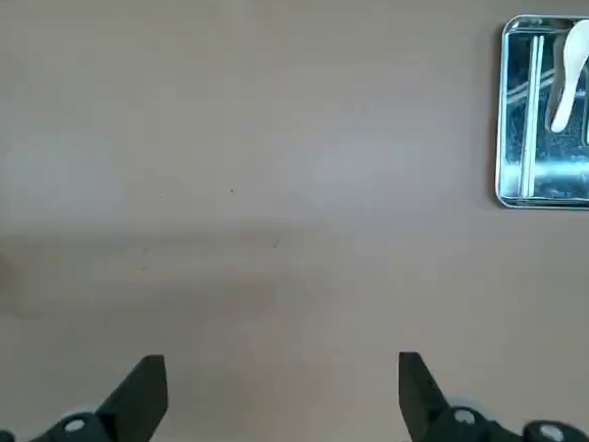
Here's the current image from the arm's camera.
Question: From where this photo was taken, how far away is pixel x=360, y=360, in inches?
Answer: About 22.7in

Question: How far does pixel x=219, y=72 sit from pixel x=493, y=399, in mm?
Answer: About 619mm

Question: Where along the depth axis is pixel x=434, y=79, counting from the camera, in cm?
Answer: About 54.5cm

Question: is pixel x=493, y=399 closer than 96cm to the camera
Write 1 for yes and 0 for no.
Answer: 1

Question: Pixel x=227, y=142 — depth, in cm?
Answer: About 56.4cm

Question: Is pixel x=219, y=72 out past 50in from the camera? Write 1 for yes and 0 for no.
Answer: 0

